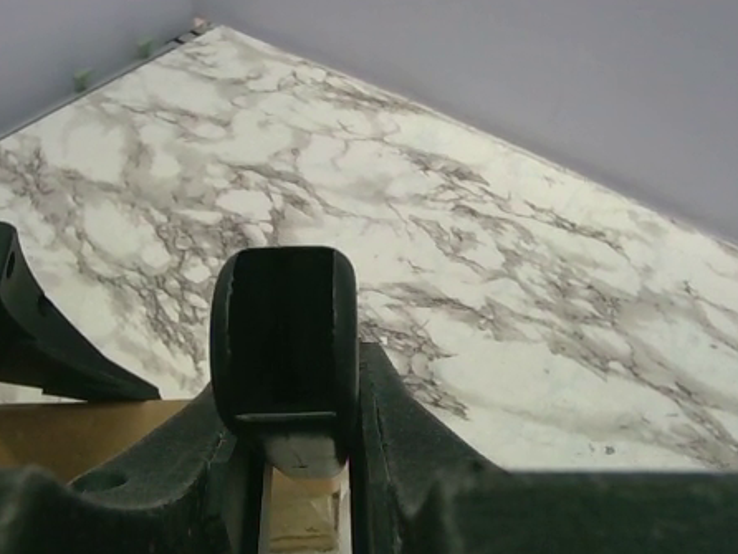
Q1. The surface at 424,37 and the surface at 48,344: which is further from the camera?
A1. the surface at 424,37

Q2. what is distance of the surface at 517,70 to the camera
[mm]
A2. 676 millimetres

Q3. Which is nearest the camera out of the surface at 518,444 and the surface at 93,0?
A3. the surface at 518,444

Q4. Where along the depth axis is the surface at 139,136, counting from the camera, in mm?
A4. 679 millimetres

Q5. Please tell me the depth of the surface at 434,376 as seen from the camera. [mm]
A5. 506 millimetres

